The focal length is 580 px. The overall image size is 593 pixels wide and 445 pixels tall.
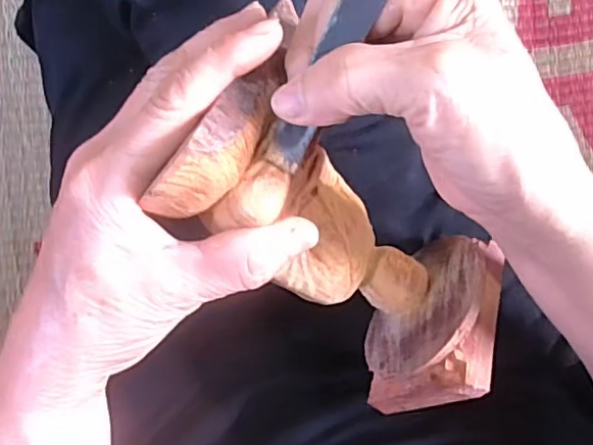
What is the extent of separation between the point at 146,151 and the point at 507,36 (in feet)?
0.42

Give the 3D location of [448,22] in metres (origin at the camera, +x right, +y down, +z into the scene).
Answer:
(0.050, -0.066, 0.181)

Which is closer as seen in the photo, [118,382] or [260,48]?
[260,48]

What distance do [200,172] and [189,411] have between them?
0.678ft

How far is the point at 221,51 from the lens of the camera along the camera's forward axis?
196mm

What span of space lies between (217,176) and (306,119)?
0.120ft

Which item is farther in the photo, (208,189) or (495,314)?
(495,314)

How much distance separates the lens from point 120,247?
20.8 cm

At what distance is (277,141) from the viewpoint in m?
0.21

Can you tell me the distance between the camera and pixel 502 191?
0.624 feet

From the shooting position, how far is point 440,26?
182 mm

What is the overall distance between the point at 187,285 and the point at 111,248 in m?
0.03

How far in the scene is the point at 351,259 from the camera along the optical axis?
26.8cm

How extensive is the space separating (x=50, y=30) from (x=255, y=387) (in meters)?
0.24

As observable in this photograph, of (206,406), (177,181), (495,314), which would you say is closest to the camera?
(177,181)

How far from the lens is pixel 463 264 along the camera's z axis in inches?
11.05

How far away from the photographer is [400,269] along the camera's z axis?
0.28 metres

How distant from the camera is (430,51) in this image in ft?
0.58

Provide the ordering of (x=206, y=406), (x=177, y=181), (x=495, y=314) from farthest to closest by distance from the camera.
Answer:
(x=206, y=406) → (x=495, y=314) → (x=177, y=181)

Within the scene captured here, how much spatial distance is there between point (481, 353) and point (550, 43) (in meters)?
0.30

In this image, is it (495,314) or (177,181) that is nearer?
(177,181)

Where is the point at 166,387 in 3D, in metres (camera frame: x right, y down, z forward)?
(-0.077, 0.095, 0.366)

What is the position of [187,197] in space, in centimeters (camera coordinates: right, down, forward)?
(-3.8, -1.0, 20.3)
